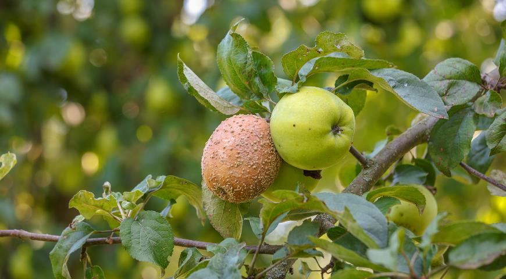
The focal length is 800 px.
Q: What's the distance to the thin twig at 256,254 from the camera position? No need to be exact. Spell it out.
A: Sixty-four centimetres
